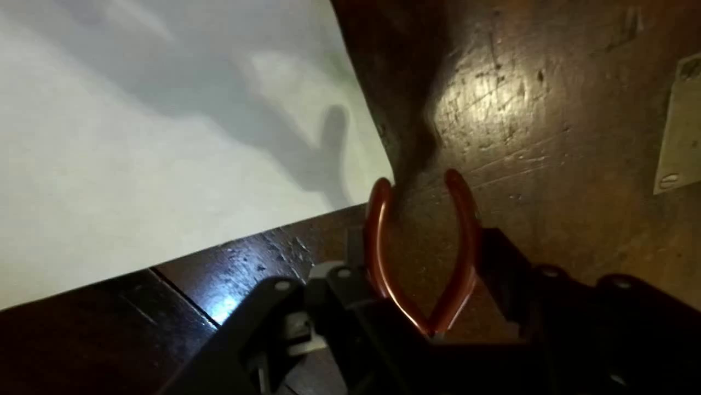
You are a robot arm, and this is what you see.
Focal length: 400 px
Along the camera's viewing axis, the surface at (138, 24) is 139 millimetres out.
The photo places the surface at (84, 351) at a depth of 255 millimetres.
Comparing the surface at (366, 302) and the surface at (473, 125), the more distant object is the surface at (473, 125).
